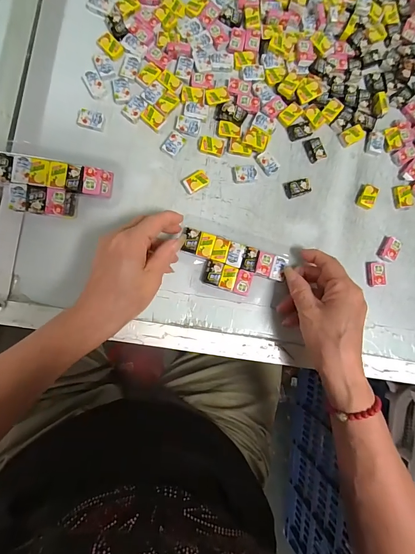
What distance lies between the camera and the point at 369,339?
0.37m

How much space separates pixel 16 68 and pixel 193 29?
197 mm

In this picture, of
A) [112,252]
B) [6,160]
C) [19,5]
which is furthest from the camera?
[19,5]

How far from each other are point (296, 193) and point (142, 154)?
0.18 meters

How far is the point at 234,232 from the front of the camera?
0.36 m

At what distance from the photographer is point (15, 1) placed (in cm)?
35.4

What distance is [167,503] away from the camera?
255 millimetres

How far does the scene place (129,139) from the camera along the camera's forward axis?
0.35 meters

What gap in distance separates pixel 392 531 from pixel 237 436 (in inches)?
7.85

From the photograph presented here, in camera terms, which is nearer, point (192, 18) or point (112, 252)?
point (112, 252)

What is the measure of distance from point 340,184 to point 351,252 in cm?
8.1

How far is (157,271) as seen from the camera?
29.1 centimetres

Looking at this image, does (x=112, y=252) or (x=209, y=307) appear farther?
(x=209, y=307)

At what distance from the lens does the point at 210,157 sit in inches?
14.21

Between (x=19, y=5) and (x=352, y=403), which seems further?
(x=19, y=5)

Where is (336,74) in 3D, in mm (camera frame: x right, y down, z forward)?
(151, -236, 376)

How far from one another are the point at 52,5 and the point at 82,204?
0.23 m

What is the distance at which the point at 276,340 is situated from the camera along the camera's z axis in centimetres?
34.9

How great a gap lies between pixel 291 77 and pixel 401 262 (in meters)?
0.25

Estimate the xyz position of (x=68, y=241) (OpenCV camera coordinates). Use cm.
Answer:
(-14.6, -3.7, 33.8)

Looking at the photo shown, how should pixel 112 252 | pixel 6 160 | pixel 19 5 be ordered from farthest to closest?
1. pixel 19 5
2. pixel 6 160
3. pixel 112 252

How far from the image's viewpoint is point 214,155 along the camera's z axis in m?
0.36

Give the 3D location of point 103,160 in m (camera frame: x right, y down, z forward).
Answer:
(-0.112, -0.125, 0.345)
